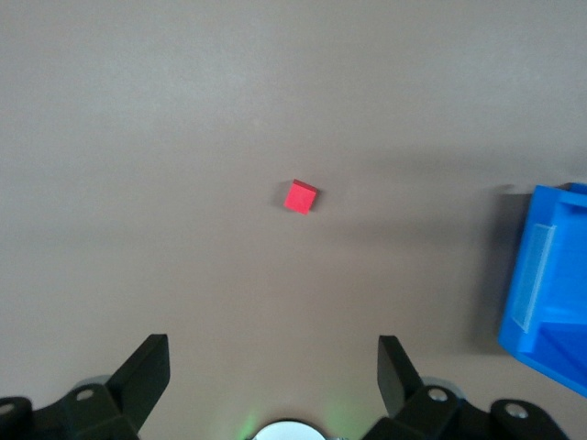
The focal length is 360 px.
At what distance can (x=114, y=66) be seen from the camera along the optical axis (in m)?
0.495

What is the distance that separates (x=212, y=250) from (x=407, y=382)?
484 mm

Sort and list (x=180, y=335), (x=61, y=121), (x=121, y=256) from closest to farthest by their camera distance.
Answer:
(x=61, y=121) < (x=121, y=256) < (x=180, y=335)

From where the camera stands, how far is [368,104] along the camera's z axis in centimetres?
49.0

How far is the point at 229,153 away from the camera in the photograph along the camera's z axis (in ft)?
1.709

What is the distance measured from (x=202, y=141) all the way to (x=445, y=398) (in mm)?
485

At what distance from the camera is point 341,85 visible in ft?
1.589

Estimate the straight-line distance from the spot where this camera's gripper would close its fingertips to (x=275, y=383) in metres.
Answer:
0.523

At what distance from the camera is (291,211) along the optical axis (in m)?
0.541

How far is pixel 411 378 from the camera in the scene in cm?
11.6

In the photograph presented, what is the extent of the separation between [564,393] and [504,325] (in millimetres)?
209

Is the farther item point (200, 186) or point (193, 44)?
point (200, 186)

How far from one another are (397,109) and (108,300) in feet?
1.831

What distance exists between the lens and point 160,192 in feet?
1.786

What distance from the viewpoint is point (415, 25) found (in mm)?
457

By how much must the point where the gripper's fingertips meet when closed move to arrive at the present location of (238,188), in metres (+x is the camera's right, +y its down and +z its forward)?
(-0.077, -0.116, 0.371)

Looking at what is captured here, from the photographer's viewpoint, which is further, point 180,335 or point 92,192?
point 180,335

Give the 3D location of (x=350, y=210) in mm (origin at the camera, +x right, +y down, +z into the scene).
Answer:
(82, -20, 535)

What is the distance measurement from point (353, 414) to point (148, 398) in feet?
2.002

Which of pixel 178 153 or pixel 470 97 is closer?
pixel 470 97

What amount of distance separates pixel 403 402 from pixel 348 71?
1.480 ft

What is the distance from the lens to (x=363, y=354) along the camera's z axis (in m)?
0.606

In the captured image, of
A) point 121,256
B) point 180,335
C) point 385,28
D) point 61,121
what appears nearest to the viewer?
point 385,28

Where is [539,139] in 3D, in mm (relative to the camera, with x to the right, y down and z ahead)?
(338, -117, 489)

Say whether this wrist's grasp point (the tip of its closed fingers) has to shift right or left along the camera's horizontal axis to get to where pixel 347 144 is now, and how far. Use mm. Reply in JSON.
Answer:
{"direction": "right", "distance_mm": 83}

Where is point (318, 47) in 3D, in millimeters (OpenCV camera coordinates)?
(30, -236, 472)

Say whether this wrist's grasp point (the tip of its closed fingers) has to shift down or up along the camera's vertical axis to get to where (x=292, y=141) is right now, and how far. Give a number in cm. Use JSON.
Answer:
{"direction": "up", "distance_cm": 18.0}
